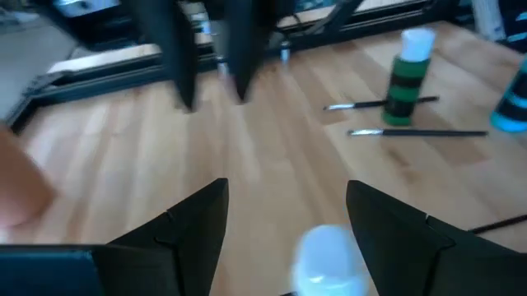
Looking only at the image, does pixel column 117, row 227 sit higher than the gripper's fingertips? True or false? False.
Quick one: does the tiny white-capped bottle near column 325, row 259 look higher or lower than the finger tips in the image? The tiny white-capped bottle near column 325, row 259 is lower in the image.
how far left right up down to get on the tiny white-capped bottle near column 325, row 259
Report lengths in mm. 15mm to the right and 25mm down, then it's aligned.
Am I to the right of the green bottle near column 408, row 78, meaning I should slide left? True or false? False.
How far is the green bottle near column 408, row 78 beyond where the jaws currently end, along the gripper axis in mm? 173mm along the approach axis.
